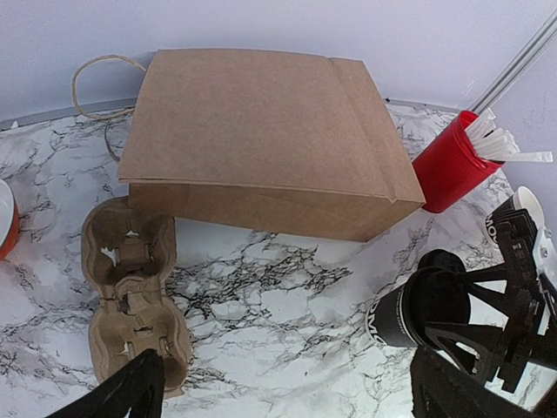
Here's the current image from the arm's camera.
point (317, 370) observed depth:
30.8 cm
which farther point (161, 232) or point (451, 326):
Point (161, 232)
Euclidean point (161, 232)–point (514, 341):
34.1 cm
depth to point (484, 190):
54.9 cm
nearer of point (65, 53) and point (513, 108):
Point (65, 53)
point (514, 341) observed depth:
15.8 cm
